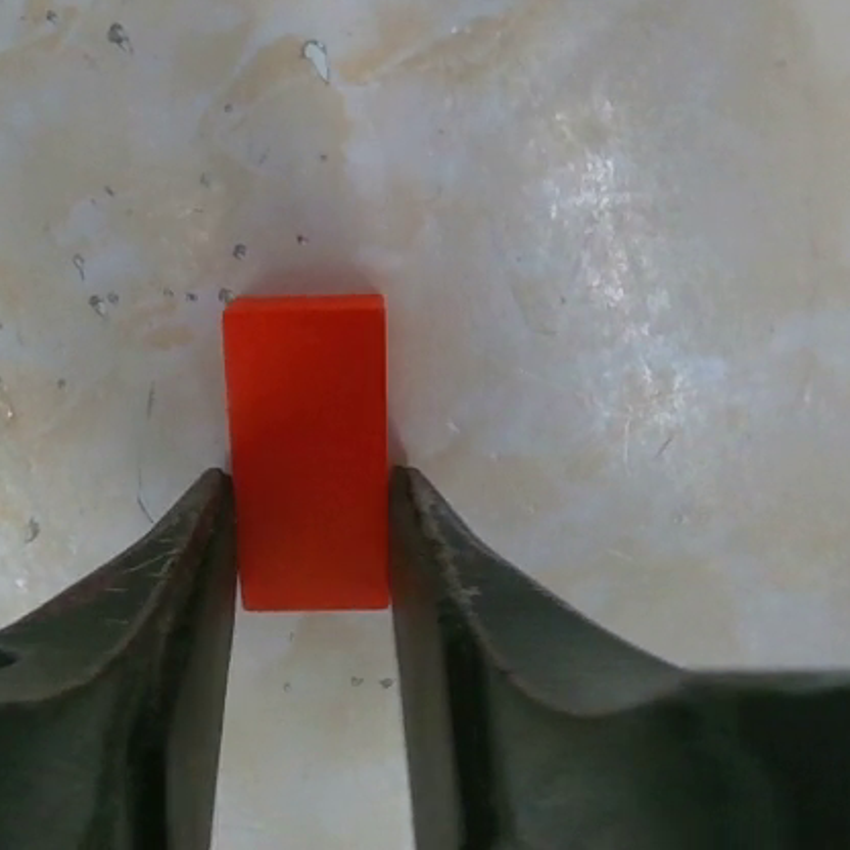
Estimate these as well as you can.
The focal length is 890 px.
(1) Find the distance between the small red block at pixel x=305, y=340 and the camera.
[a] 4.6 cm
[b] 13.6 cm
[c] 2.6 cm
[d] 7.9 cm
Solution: b
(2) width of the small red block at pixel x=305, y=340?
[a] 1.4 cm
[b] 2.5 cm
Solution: b
